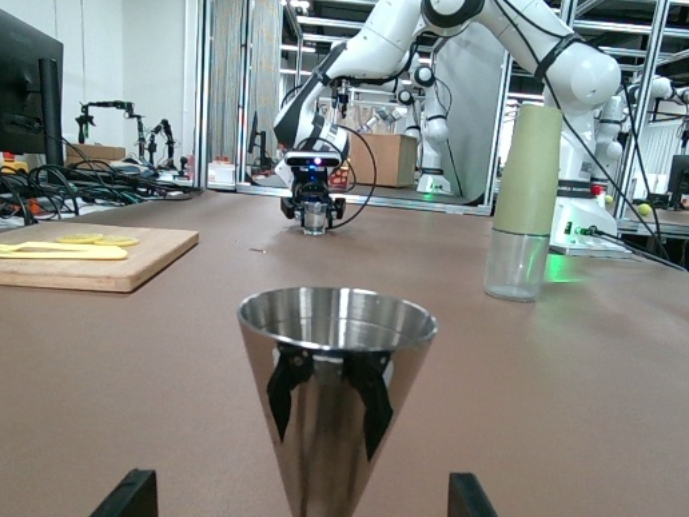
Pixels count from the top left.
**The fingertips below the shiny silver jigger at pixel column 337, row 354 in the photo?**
Yes.

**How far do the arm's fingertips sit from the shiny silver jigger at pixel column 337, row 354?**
8.0cm.

